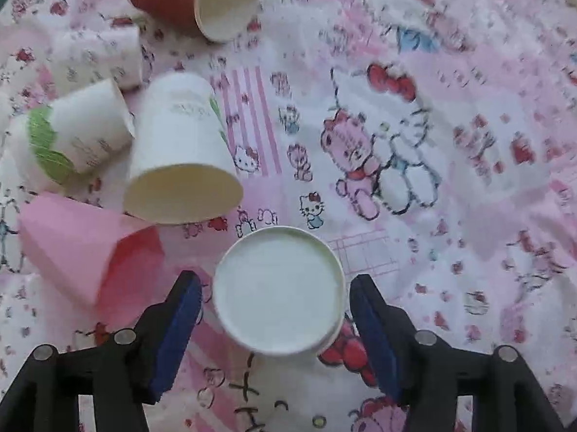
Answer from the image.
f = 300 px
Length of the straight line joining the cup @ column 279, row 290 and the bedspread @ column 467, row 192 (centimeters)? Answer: 17.6 cm
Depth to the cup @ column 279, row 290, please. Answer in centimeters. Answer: 11.4 cm
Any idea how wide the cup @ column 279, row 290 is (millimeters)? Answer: 54 mm
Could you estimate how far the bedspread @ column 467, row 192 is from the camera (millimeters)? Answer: 199 mm
